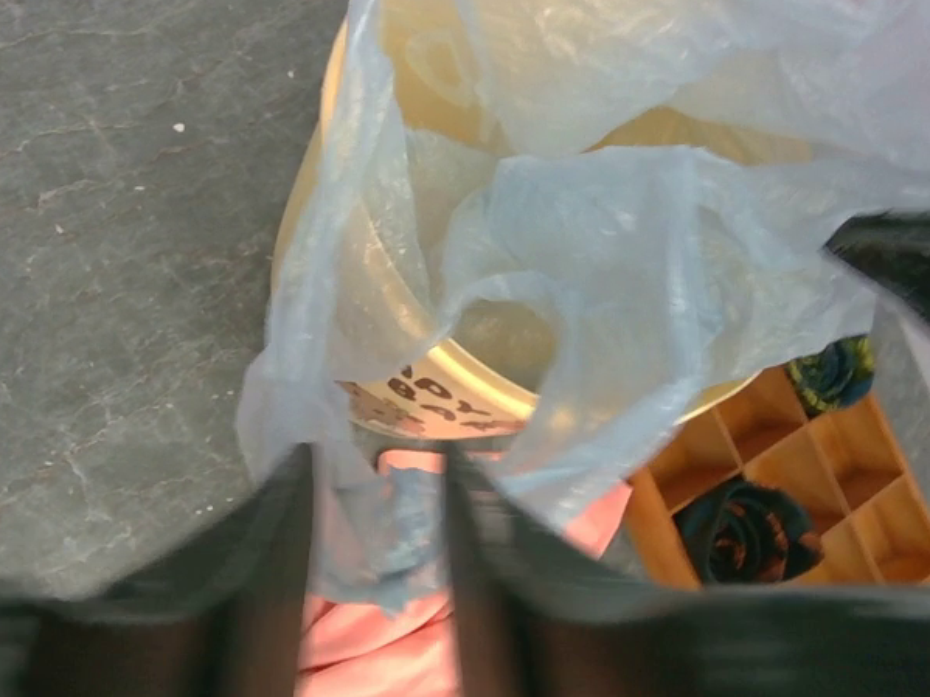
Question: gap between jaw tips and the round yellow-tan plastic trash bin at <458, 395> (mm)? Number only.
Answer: 131

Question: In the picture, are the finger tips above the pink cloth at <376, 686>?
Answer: yes

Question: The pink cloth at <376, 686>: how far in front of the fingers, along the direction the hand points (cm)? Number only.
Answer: 3.3

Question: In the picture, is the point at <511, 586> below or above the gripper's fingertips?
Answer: below

